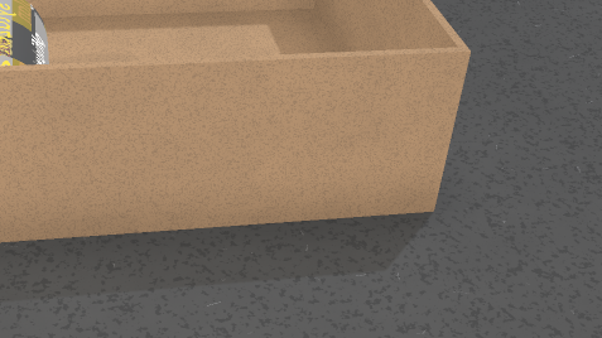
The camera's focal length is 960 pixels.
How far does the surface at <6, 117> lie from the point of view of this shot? around 52cm
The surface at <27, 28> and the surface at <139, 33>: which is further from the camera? the surface at <139, 33>
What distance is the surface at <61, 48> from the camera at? around 77cm
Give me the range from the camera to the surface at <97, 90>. around 53cm
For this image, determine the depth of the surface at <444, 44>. around 60cm
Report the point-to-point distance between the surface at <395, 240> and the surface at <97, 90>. around 21cm
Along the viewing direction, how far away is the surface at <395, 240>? around 61cm
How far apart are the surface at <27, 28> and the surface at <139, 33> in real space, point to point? around 17cm
